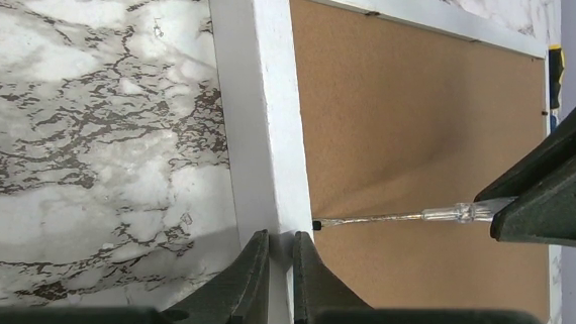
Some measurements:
Would the gripper still be short of the screwdriver after advancing 2.1 inches in the direction it points?
=> No.
sideways offset the screwdriver vs gripper
Answer in inches.
=> 3.1 right
